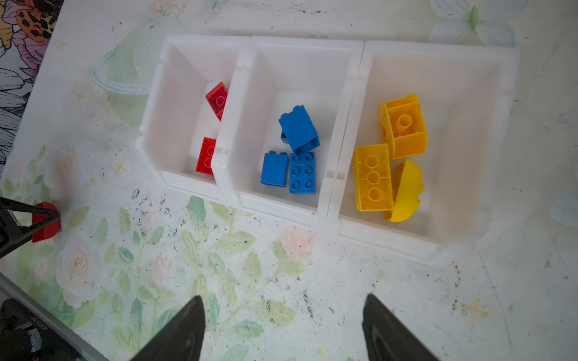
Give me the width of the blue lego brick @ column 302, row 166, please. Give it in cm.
3.2cm
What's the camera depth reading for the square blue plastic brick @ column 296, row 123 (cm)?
22.2cm
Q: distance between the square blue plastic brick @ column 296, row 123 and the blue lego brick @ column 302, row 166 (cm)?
5.2cm
